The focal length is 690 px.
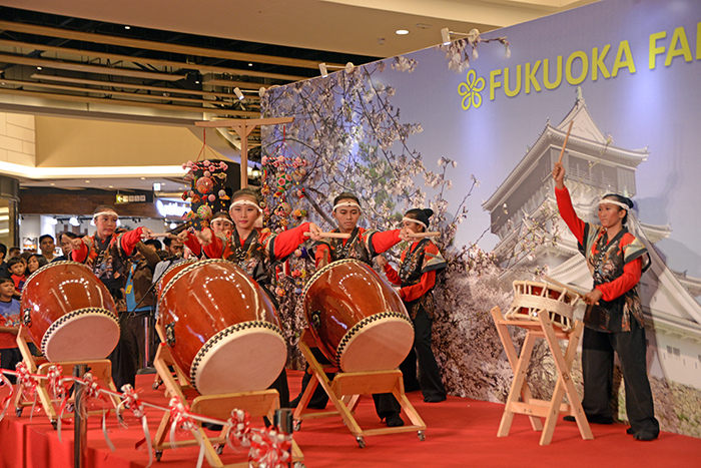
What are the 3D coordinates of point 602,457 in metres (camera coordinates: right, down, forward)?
(1.20, 1.06, 3.29)

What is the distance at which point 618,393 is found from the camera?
13.4 feet

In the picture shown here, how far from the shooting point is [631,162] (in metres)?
4.04

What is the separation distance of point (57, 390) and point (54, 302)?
755 millimetres

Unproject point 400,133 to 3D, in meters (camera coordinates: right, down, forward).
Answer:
(0.39, -0.79, 5.48)

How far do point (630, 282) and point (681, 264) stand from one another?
35 centimetres

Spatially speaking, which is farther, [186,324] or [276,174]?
[276,174]

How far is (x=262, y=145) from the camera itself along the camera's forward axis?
6.80m

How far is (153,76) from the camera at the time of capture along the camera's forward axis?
27.6ft

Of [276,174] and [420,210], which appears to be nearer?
[420,210]

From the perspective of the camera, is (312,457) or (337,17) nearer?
(312,457)

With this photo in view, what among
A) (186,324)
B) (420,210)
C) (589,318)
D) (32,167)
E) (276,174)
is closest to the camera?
(186,324)

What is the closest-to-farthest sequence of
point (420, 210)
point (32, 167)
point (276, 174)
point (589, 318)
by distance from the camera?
point (589, 318)
point (420, 210)
point (276, 174)
point (32, 167)

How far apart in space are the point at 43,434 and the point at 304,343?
152 centimetres

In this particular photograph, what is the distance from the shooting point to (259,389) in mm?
3164

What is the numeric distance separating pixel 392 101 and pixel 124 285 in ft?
8.26

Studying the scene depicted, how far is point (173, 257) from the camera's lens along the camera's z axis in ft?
21.6

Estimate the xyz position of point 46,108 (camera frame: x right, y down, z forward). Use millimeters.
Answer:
(-4118, -1696, 9367)

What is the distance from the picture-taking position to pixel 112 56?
25.3 ft

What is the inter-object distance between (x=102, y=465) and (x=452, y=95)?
3.37m

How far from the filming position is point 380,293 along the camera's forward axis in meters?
3.64

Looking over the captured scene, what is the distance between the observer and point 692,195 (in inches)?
149

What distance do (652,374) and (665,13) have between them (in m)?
2.02
